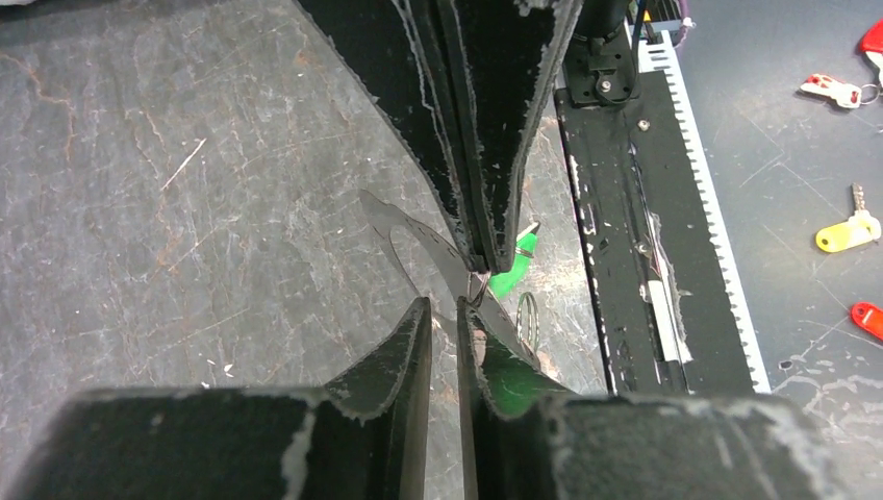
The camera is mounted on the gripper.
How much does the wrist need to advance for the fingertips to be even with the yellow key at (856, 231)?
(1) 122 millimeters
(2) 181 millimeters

2

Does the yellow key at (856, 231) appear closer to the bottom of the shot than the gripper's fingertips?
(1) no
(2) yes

1

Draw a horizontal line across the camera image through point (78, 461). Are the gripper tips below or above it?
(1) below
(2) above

2

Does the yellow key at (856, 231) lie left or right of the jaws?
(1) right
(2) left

1

